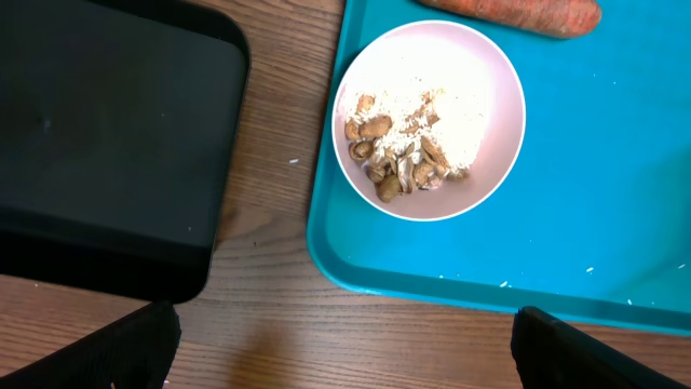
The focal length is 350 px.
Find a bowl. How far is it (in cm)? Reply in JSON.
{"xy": [464, 50], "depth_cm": 21.3}
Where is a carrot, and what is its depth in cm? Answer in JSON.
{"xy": [557, 17], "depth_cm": 22.5}
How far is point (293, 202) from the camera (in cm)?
26.4
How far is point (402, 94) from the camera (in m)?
0.230
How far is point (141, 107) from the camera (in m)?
0.236
